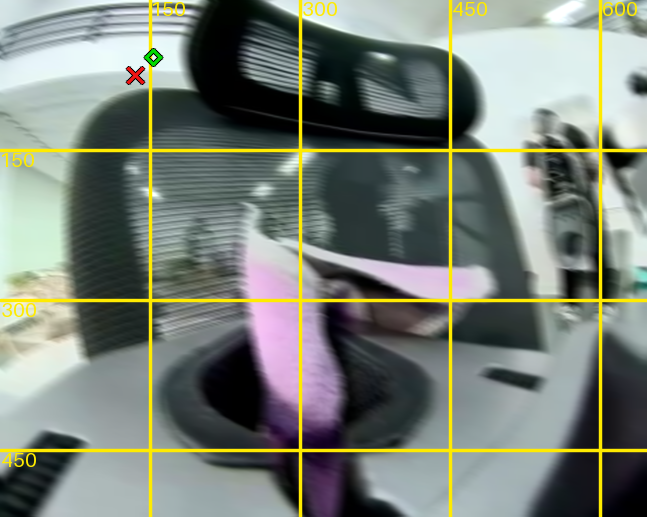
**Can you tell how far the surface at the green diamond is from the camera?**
28.9 inches.

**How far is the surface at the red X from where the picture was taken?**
28.9 inches.

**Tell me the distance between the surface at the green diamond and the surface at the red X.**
7.9 inches.

